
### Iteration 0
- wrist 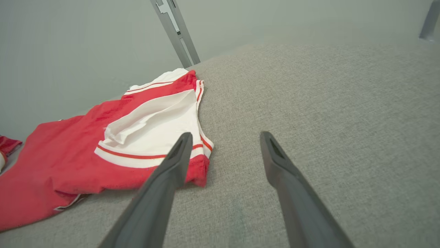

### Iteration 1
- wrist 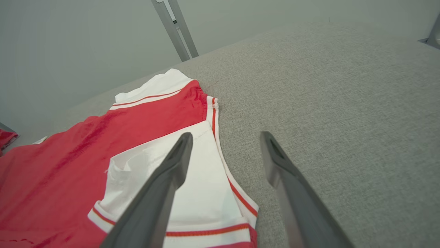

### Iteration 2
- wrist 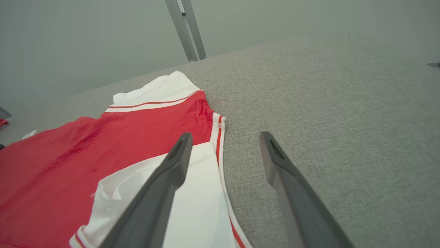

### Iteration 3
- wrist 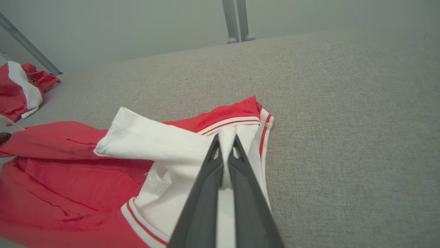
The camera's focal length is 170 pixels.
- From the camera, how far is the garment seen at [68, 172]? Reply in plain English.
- Depth: 219 mm.
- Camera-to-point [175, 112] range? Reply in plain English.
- Approximately 255 mm.
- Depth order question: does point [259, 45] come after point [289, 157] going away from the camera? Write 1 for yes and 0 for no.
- 1
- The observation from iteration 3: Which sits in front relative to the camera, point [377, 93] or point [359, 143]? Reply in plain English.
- Closer: point [359, 143]
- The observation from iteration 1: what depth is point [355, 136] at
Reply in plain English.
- Roughly 159 mm from the viewpoint.
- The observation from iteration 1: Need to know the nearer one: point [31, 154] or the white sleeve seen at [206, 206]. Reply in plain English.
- The white sleeve seen at [206, 206], by the look of it.
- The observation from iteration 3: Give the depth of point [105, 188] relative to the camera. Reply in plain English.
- Its depth is about 195 mm.
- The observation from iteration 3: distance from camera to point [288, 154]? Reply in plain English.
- Its depth is about 182 mm.
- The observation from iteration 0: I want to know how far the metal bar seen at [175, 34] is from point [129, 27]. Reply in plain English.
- I'd say 165 mm.
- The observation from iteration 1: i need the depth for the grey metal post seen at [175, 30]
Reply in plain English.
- The camera is 643 mm from the grey metal post seen at [175, 30].
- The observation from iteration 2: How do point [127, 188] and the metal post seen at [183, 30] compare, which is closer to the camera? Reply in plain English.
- Point [127, 188] is the nearer one.
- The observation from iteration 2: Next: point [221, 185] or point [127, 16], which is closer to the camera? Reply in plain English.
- That's point [221, 185].
